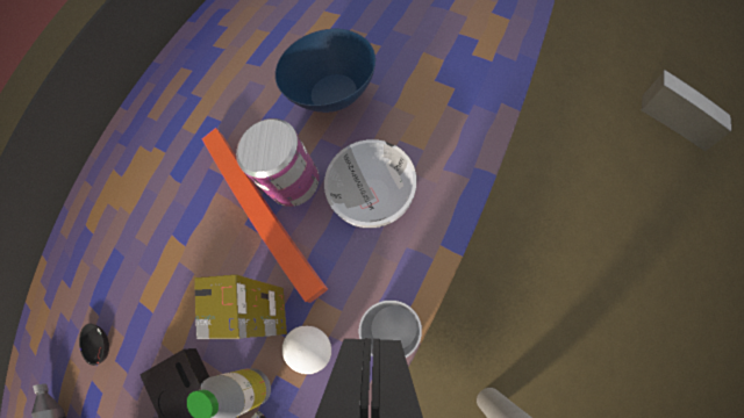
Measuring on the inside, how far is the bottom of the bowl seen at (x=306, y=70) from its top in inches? 2.6
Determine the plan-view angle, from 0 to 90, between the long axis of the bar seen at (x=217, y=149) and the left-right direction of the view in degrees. 52
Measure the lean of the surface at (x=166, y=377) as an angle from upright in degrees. 90
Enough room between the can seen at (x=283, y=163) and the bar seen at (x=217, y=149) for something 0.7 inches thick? no
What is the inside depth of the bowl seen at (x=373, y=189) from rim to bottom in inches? 1.8
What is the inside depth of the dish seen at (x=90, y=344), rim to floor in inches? 0.5
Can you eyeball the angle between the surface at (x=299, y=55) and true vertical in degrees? 23
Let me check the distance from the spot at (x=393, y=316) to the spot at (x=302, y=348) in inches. 4.5
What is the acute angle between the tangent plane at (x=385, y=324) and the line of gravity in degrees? 90
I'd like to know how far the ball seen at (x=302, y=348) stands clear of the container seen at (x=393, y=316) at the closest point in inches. 1.8
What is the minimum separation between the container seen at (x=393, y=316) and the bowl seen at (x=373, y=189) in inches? 3.5
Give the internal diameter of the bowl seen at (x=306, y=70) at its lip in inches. 5.4
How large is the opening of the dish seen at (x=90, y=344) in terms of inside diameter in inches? 2.5
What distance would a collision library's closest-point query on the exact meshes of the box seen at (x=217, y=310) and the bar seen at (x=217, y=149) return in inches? 0.7
